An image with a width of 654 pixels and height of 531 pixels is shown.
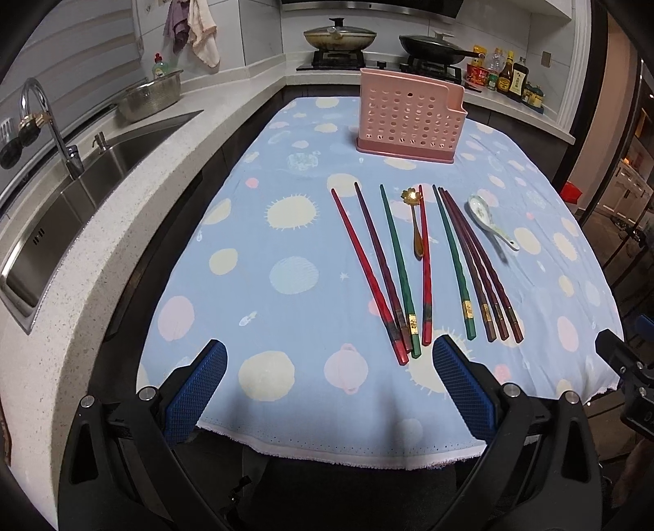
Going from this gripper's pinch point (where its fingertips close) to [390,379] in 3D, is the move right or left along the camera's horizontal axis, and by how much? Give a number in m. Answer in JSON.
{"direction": "right", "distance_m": 0.050}

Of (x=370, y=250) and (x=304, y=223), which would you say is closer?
(x=370, y=250)

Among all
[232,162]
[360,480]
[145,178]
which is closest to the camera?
[360,480]

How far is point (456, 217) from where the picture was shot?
29.9 cm

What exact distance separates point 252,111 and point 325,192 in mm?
363

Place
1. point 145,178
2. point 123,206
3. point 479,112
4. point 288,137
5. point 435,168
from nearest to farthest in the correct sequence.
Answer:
1. point 123,206
2. point 145,178
3. point 435,168
4. point 288,137
5. point 479,112

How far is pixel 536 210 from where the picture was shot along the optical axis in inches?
12.78

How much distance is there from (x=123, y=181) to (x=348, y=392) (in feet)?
1.349

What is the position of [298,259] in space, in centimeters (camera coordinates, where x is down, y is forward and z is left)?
(-0.6, 25.8, 3.0)

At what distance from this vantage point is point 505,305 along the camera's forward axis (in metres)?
0.217

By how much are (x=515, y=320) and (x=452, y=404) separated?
115mm

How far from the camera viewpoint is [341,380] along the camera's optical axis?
18.3cm

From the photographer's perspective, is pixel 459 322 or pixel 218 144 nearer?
pixel 459 322

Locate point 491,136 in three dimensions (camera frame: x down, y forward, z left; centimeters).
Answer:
(-35.4, 51.6, -44.8)

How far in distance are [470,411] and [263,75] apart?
1045 mm

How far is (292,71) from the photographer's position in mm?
736

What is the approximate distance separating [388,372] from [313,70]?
0.987 m

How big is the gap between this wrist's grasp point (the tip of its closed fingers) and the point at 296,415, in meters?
0.089

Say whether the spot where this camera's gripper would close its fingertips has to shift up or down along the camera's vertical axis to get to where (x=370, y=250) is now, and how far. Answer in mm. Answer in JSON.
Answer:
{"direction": "up", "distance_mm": 50}

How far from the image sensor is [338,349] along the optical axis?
199 mm

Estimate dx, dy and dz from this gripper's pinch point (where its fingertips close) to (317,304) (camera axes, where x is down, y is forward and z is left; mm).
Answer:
(1, 95, 9)

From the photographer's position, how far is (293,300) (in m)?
0.228

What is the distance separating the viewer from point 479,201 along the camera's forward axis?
1.028ft

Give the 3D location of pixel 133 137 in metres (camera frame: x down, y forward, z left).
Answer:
(-0.349, 0.468, 0.534)

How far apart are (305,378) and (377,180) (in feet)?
0.922

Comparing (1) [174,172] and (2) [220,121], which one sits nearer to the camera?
(1) [174,172]

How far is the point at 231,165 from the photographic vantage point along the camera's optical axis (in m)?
0.477
